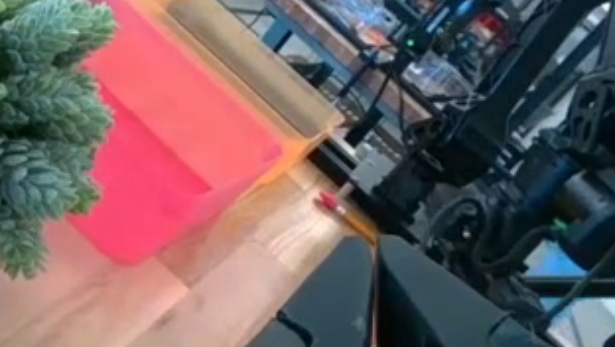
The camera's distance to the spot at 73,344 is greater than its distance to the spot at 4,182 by 3.8 inches.
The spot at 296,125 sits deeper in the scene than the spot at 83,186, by 20.2 inches.
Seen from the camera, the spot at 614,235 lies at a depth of 22.2 inches.
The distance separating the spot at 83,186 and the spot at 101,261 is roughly 5.0 inches.
